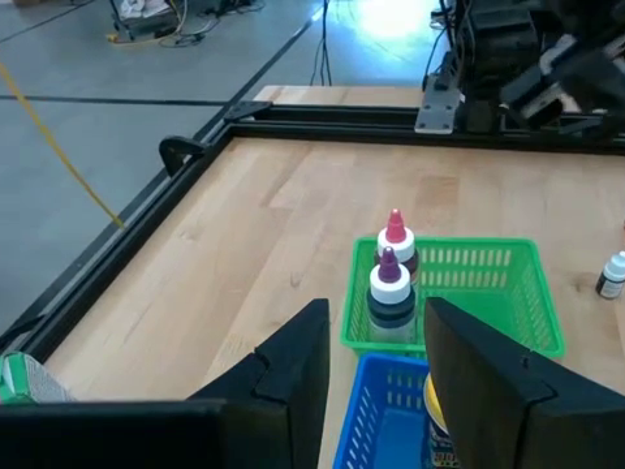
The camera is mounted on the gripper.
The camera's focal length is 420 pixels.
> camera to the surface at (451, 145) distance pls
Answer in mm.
549 millimetres
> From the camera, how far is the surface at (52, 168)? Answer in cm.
243.2 centimetres
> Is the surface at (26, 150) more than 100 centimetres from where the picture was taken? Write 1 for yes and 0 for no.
1
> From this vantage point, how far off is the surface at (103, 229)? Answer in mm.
1940 millimetres
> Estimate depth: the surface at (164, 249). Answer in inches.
19.2 inches
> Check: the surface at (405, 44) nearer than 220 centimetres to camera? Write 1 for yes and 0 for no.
0
